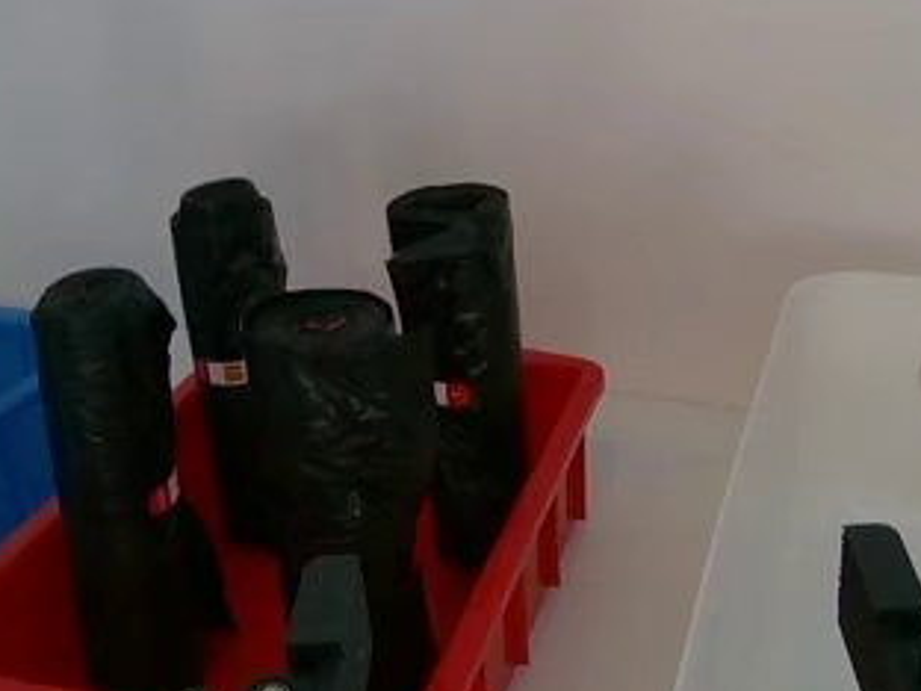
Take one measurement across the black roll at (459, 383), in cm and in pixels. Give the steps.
Physical span ≈ 15.9 cm
Opposite edges: (445, 188), (474, 568)
Apparent span = √((474 - 445)² + (568 - 188)²) = 381 px
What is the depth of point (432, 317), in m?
0.437
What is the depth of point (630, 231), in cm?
59.4
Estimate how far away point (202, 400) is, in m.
0.488
